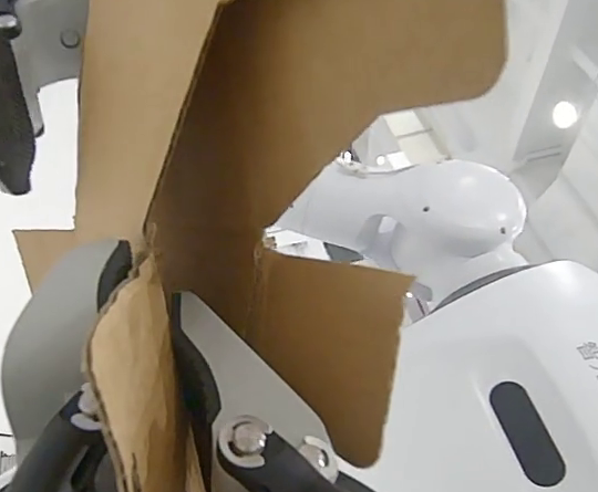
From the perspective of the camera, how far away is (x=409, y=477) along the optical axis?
1.219ft

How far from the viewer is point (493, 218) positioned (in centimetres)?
52.6

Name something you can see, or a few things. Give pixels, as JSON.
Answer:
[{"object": "carton", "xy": [225, 124]}]

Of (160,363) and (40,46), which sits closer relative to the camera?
(160,363)

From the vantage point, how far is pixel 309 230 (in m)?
0.61

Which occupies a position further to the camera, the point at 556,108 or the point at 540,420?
the point at 556,108

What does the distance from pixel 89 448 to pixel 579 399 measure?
1.145 feet

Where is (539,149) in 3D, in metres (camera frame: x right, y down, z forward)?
(2.108, -0.842, 5.199)

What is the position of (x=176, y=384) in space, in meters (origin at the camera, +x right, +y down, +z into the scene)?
(-0.025, 0.028, 0.105)

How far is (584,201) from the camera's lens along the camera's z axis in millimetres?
4622

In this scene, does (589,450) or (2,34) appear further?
(589,450)

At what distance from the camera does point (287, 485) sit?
0.251ft

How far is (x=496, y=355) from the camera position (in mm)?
388

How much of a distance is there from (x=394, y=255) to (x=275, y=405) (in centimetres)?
49.4

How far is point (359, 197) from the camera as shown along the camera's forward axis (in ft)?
1.89

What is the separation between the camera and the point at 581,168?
4.58m
